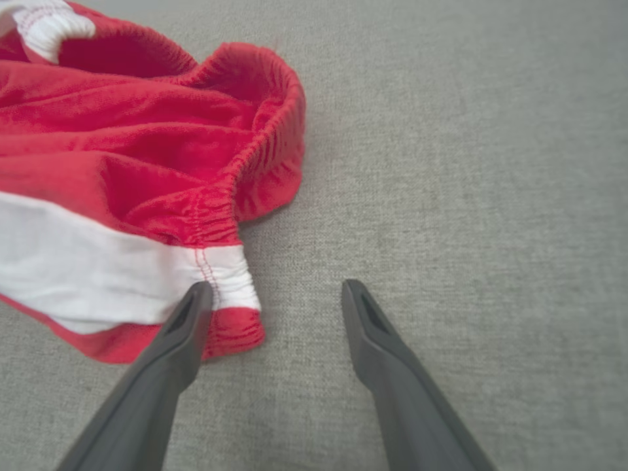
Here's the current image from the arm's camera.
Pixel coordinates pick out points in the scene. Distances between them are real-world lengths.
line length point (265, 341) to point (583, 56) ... 6.0 inches
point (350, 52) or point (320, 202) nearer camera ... point (320, 202)
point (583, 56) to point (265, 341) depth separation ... 1.1 inches
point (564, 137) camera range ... 4.3 inches
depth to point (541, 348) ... 3.3 inches
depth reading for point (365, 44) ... 6.1 inches
